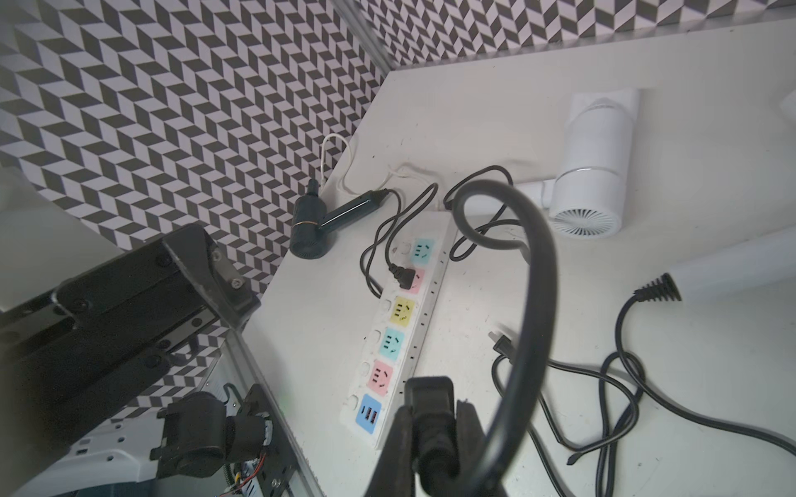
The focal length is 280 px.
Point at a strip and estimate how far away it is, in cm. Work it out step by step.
Location: (424, 301)
Opposite edges: (374, 319), (425, 335)
Span in the image = √((425 − 374)² + (335 − 319)²) = 53 px
True span ≈ 7.5 cm
Distance = focal length × true span / span in the image = 280 × 7.5 / 53 = 39.6 cm
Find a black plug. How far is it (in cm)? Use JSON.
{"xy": [430, 403], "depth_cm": 9.2}
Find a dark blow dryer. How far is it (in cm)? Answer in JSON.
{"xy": [310, 232], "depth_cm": 53.4}
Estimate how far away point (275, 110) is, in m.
0.588
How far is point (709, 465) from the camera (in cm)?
20.4
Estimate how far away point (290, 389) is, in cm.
47.0
